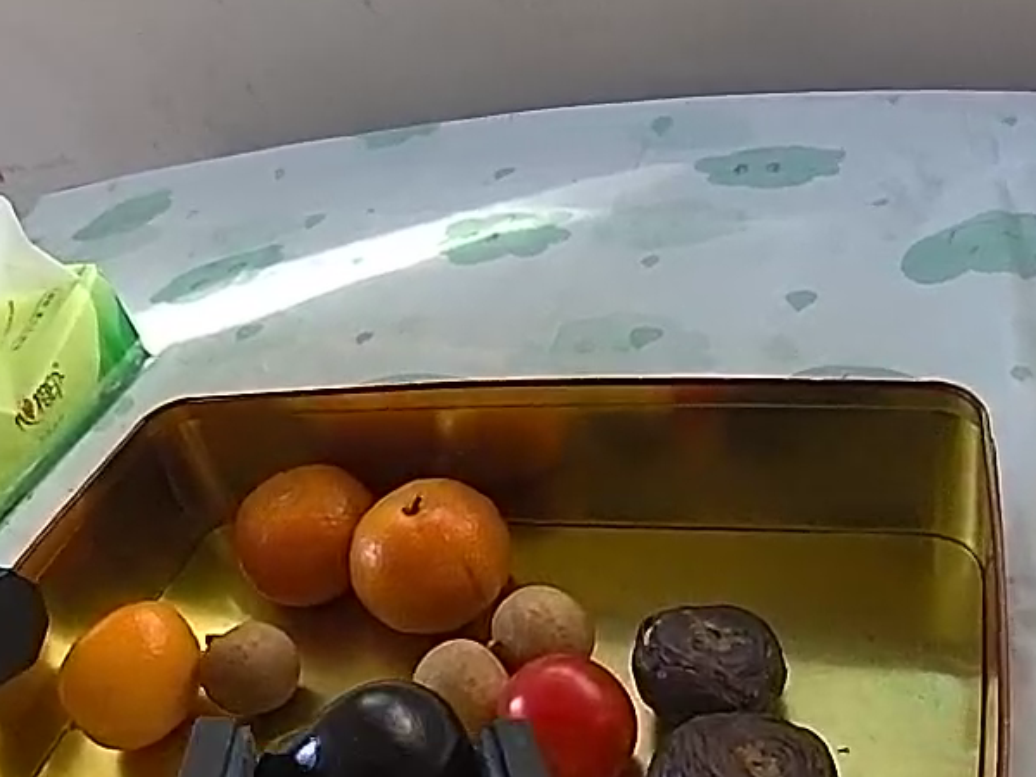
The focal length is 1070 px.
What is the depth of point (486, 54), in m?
0.683
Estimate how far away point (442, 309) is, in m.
0.419
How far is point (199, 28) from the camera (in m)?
0.793
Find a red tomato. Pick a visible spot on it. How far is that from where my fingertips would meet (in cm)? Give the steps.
Where the fingertips would meet: pixel (373, 774), depth ≈ 12.9 cm
Red tomato: pixel (574, 705), depth ≈ 21.3 cm
Ahead = object depth − fingertip depth = 21.3 − 12.9 = 8.4 cm
Right of the fingertips ≈ 4.2 cm
Down from the fingertips ≈ 1.0 cm
Distance = √(ahead² + right² + down²) = √(8.4² + 4.2² + 1.0²) = 9.4 cm
